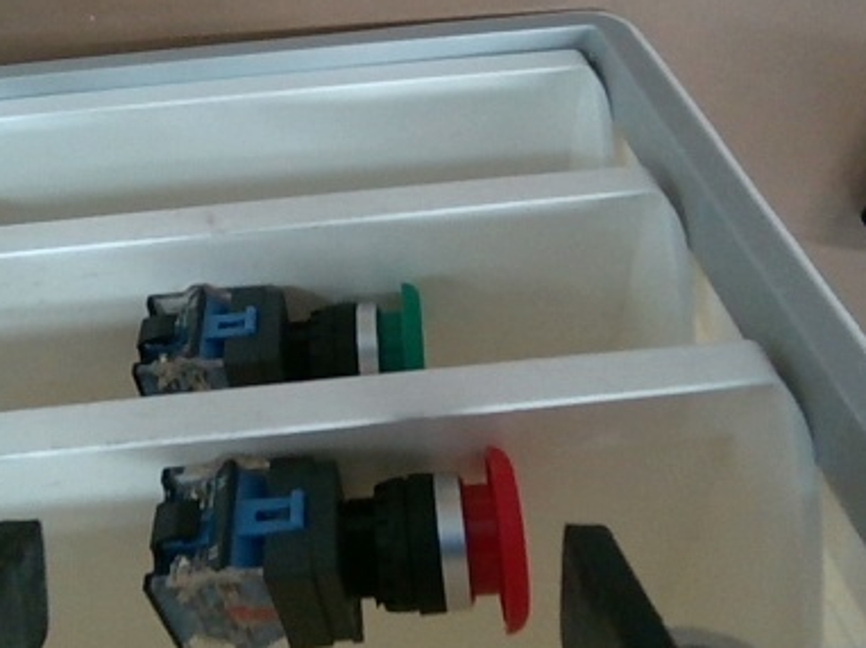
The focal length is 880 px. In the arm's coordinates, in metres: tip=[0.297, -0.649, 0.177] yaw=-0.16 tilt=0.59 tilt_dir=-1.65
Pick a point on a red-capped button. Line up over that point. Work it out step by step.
Red-capped button: at (341, 549)
Going straight down, the gripper lands at: (301, 462)
Gap right in the image: about 0.007 m
Gap up in the image: about -0.011 m
Image right, in the arm's axes = (cos(yaw), sin(yaw)) = (cos(-0.16), sin(-0.16)) = (0.987, -0.159)
Image up, in the arm's axes = (-sin(yaw), cos(yaw)) = (0.159, 0.987)
Move = gap right * image right + gap up * image up = 0.007 * (0.987, -0.159) + (-0.011) * (0.159, 0.987) = (0.005, -0.012) m
Goal = tip + move = (0.297, -0.649) + (0.005, -0.012) = (0.302, -0.661) m
Length of the move = sqrt(0.005^2 + (-0.012)^2) = 0.013 m
Lined up before moving (within 0.02 m)? 0.013 < 0.02, so yes
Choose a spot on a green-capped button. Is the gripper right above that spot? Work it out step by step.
Green-capped button: at (284, 338)
Going straight down, the gripper lands at: (301, 462)
Gap right in the image: about -0.005 m
Gap up in the image: about -0.017 m, after correcting for the viewing angle (in raw pixels, the point is above the landing spot)
Image right, in the arm's axes = (cos(yaw), sin(yaw)) = (cos(-0.16), sin(-0.16)) = (0.987, -0.159)
Image up, in the arm's axes = (-sin(yaw), cos(yaw)) = (0.159, 0.987)
Move = gap right * image right + gap up * image up = -0.005 * (0.987, -0.159) + (-0.017) * (0.159, 0.987) = (-0.008, -0.016) m
Goal = tip + move = (0.297, -0.649) + (-0.008, -0.016) = (0.289, -0.665) m
Length of the move = sqrt((-0.008)^2 + (-0.016)^2) = 0.018 m
Lined up (within 0.02 m)? 0.018 < 0.02, so yes
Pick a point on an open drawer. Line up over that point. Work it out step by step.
Open drawer: at (715, 257)
Going straight down, the gripper lands at: (301, 462)
Gap right in the image: about 0.103 m
Gap up in the image: about 0.012 m
Image right, in the arm's axes = (cos(yaw), sin(yaw)) = (cos(-0.16), sin(-0.16)) = (0.987, -0.159)
Image up, in the arm's axes = (-sin(yaw), cos(yaw)) = (0.159, 0.987)
Move = gap right * image right + gap up * image up = 0.103 * (0.987, -0.159) + 0.012 * (0.159, 0.987) = (0.104, -0.005) m
Goal = tip + move = (0.297, -0.649) + (0.104, -0.005) = (0.401, -0.654) m
Length of the move = sqrt(0.104^2 + (-0.005)^2) = 0.104 m
Lined up before moving (within 0.02 m)? 0.104 >= 0.02, so no
